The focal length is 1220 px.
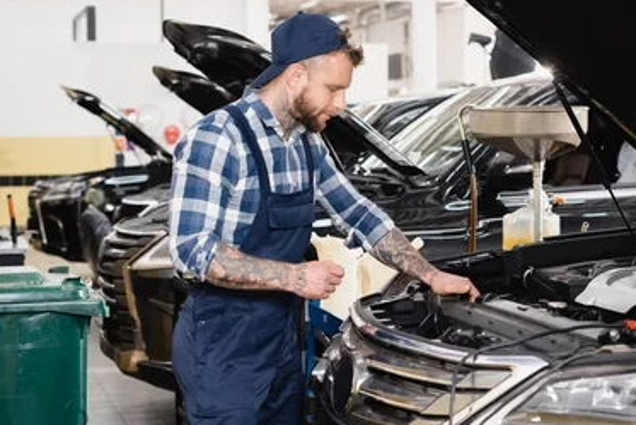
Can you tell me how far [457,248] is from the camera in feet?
16.5

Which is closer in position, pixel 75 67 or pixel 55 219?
pixel 55 219

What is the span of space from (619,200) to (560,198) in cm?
28

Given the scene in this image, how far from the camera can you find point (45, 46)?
18950 millimetres

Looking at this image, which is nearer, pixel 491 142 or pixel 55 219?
pixel 491 142

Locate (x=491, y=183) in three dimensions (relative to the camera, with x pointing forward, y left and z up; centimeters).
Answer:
(522, -75, 12)

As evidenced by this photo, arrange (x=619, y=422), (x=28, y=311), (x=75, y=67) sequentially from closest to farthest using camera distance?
(x=619, y=422), (x=28, y=311), (x=75, y=67)

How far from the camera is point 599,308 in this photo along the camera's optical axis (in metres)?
2.89

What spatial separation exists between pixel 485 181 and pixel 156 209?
189 centimetres

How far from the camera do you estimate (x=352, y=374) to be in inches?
108

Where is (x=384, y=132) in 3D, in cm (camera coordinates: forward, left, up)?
(632, -35, 42)

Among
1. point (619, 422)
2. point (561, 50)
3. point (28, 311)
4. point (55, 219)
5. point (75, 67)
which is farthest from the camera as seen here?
point (75, 67)

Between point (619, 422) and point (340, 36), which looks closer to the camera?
point (619, 422)

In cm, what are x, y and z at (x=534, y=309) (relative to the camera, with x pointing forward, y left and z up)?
(291, -52, -23)

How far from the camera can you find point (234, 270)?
294 cm

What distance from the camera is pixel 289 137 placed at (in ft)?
10.5

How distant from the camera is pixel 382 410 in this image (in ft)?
8.43

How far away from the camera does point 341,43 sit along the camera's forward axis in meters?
3.13

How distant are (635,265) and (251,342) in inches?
41.9

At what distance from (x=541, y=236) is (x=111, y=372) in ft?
14.0

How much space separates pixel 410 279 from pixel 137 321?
2478 mm

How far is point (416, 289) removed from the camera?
3221 millimetres

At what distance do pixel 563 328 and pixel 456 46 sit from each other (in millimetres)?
22864
